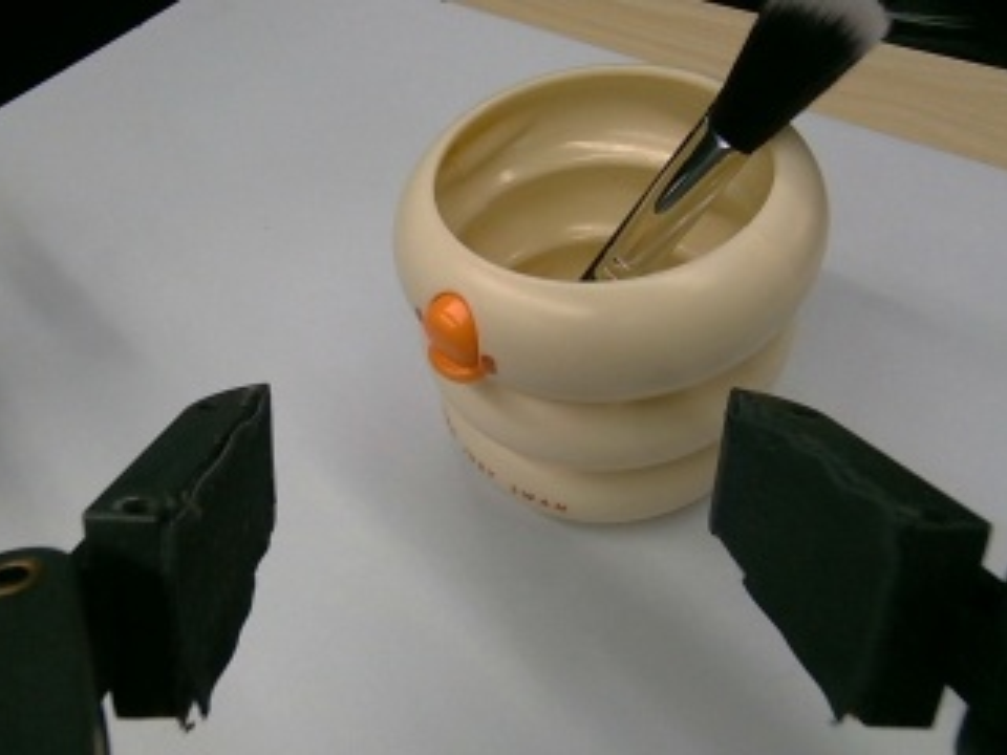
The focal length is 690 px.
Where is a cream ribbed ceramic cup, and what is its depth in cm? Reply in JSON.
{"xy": [586, 369], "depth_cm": 14.5}
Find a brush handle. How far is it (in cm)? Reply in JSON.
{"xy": [703, 165], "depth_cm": 15.7}
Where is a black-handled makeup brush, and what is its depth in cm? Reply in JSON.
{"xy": [813, 36], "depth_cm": 13.2}
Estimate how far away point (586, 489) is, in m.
0.190
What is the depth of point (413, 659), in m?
0.200
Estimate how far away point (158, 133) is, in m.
0.410
